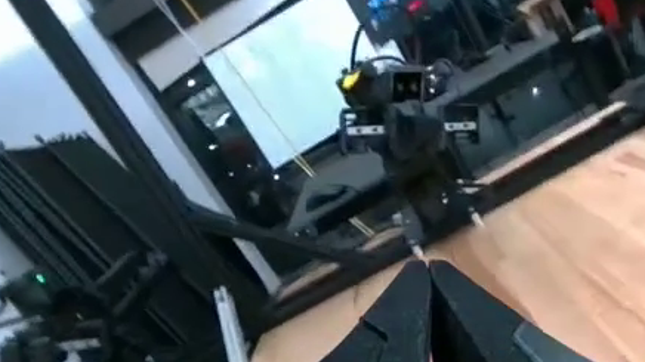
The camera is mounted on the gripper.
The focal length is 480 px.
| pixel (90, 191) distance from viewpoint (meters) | 3.14 |
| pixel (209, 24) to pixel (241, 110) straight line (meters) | 0.69 |
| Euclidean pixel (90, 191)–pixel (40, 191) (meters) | 0.34 |
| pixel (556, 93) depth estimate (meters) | 3.29 |
